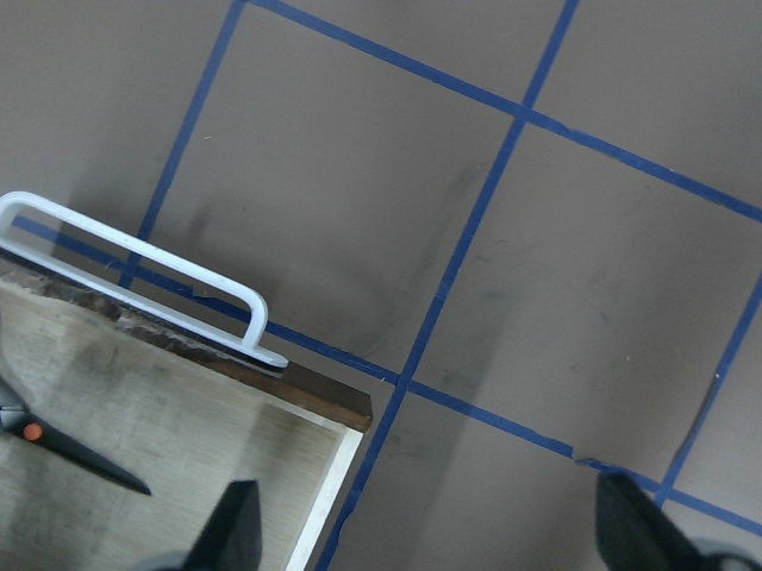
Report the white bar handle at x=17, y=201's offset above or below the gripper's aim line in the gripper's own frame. Up by 9.0 centimeters.
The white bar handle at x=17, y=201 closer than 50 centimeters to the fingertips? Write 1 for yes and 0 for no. 1
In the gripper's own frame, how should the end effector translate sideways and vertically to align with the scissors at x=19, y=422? Left by 23.5 centimeters, down by 4.3 centimeters.
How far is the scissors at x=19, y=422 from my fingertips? Approximately 29.2 centimeters.
